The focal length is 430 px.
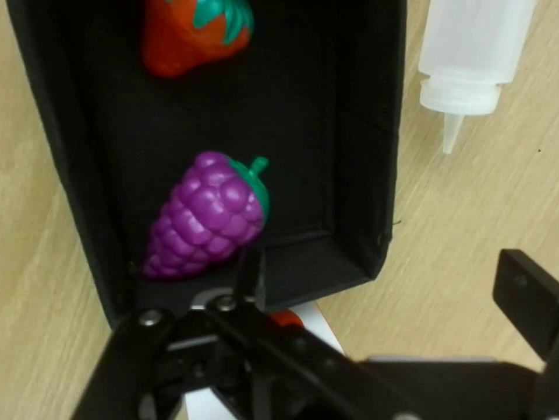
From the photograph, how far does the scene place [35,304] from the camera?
0.25m

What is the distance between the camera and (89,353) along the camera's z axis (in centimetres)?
27.4

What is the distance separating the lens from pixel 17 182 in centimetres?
21.7

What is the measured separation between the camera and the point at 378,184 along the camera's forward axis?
0.692 ft

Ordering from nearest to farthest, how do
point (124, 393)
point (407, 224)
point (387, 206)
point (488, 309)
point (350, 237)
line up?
1. point (124, 393)
2. point (387, 206)
3. point (350, 237)
4. point (407, 224)
5. point (488, 309)

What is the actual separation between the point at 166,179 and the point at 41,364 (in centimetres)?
14.4

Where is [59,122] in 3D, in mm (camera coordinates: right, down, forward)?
(-77, -30, 154)

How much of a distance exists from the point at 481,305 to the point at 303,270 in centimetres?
23.0

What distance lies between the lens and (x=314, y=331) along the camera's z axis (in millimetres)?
259

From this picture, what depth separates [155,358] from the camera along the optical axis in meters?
0.10

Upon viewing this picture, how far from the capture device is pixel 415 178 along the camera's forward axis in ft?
0.95

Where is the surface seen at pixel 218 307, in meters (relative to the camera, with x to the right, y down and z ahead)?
(-0.016, 0.026, 0.114)

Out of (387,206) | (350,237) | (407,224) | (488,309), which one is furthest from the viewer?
(488,309)

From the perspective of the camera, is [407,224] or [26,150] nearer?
[26,150]

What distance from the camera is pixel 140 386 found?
0.09m

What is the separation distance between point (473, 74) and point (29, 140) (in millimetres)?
228

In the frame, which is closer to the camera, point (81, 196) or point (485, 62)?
point (81, 196)

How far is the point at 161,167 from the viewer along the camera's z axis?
224 mm

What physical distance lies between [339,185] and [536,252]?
0.781ft

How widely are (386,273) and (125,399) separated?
26.5 cm

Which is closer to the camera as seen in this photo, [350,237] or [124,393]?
[124,393]

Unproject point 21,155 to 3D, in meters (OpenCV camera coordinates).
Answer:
(-0.123, -0.026, 0.212)

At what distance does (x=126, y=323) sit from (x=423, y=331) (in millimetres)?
321
